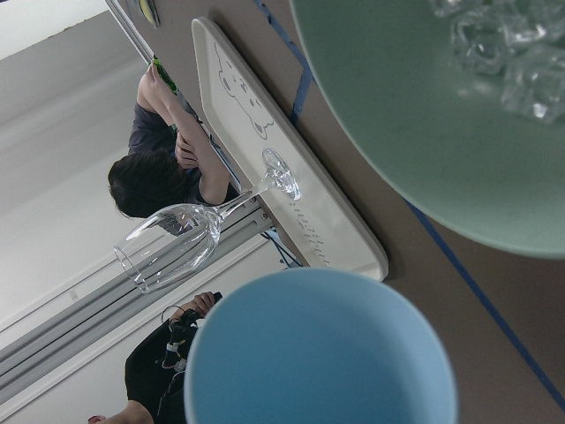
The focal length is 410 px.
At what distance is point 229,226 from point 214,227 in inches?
7.80

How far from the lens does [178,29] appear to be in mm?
505

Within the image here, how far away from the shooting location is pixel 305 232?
0.539 metres

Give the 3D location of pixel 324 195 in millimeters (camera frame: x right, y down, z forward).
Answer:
(40, -18, 401)

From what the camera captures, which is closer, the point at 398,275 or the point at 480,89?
the point at 480,89

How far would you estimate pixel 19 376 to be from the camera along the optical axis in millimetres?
580

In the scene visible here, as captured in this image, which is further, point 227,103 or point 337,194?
point 227,103

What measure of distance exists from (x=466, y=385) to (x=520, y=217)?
298mm

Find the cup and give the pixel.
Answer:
[322, 353]

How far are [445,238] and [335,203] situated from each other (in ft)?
0.360

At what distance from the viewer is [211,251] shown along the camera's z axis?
0.445m

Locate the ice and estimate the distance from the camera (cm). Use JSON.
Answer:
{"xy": [503, 44], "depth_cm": 14.9}

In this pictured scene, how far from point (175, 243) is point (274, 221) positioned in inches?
9.37

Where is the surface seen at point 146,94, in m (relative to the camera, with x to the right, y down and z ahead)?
(-0.438, -0.388, 1.323)

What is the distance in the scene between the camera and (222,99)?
1.674 feet

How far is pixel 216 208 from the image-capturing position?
1.506ft

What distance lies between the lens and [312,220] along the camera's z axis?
1.582ft

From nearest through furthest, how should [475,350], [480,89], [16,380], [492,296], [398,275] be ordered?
[480,89]
[492,296]
[475,350]
[398,275]
[16,380]

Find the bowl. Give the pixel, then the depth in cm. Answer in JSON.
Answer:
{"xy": [397, 132], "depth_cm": 17.1}

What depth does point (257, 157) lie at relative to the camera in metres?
0.530
